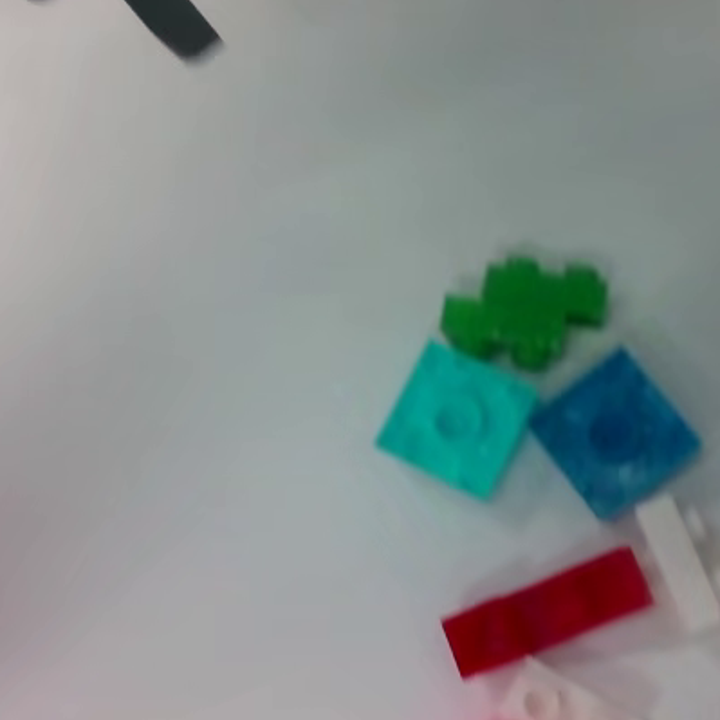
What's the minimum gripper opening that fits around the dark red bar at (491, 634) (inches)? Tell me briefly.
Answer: 0.5 in, roughly.
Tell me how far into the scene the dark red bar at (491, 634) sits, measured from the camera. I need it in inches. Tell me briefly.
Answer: Around 10.1 in.
